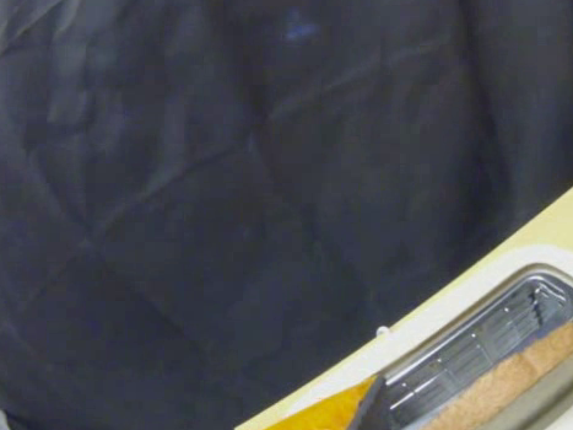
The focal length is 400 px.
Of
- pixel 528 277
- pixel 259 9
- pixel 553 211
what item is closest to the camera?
pixel 528 277

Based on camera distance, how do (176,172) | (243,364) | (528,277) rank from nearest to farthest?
(528,277)
(176,172)
(243,364)

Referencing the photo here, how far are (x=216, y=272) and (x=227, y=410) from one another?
0.383 metres

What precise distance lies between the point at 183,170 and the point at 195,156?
0.029 metres

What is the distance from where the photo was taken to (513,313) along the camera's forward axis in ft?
0.634

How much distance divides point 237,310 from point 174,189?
10.10 inches

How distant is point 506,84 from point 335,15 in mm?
321

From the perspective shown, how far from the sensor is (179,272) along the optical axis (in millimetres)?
665

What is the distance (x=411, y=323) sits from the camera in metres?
0.212

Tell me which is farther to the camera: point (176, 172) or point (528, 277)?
point (176, 172)

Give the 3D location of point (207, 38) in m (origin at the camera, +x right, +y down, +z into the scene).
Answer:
(-0.144, -0.274, 0.526)

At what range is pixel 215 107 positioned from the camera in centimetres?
57.0

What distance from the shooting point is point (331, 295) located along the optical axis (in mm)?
705

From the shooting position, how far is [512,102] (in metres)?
0.589

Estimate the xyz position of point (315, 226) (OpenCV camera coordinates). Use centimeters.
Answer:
(4.8, 2.1, 65.4)

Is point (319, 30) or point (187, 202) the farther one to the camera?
point (187, 202)

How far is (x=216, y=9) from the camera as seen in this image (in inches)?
20.01

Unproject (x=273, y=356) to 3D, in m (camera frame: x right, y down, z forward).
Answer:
(-0.048, 0.302, 0.744)

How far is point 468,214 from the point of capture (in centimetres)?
66.7

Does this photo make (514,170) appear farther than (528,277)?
Yes

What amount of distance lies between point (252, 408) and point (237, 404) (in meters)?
0.035

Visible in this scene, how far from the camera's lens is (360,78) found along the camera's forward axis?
569 mm

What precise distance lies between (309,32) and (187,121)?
0.730 feet
